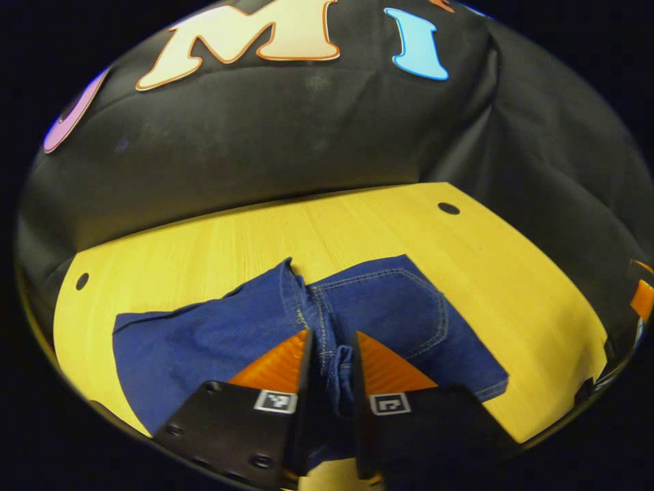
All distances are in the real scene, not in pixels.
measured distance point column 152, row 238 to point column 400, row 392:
49.0cm
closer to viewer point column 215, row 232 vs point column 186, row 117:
Point column 186, row 117
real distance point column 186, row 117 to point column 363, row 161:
34.8cm
